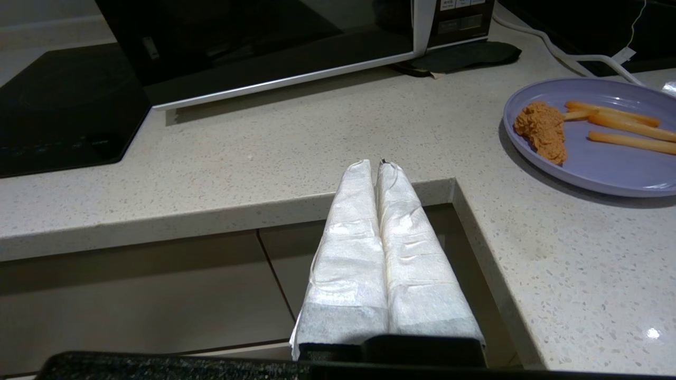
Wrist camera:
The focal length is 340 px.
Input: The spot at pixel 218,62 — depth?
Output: Approx. 40.4 cm
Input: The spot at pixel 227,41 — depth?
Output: Approx. 39.7 cm
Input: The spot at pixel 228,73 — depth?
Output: Approx. 41.6 cm
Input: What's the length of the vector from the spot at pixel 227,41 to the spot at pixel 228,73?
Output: Approx. 3.7 cm
